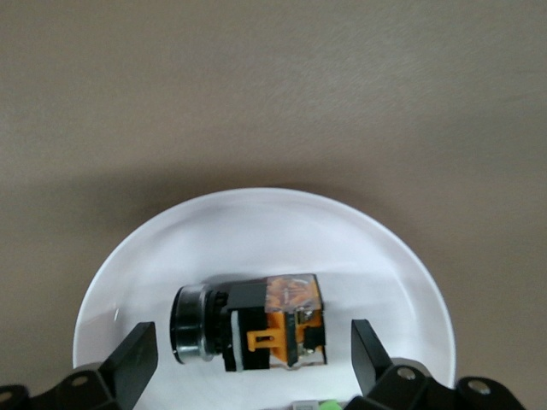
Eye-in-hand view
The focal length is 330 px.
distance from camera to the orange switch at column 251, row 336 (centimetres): 14
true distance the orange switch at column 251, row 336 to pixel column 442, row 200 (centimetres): 11
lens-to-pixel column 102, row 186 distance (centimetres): 16
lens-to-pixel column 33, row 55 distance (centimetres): 15
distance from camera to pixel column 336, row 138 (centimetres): 16
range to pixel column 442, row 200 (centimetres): 16
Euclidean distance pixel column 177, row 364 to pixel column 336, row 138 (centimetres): 14
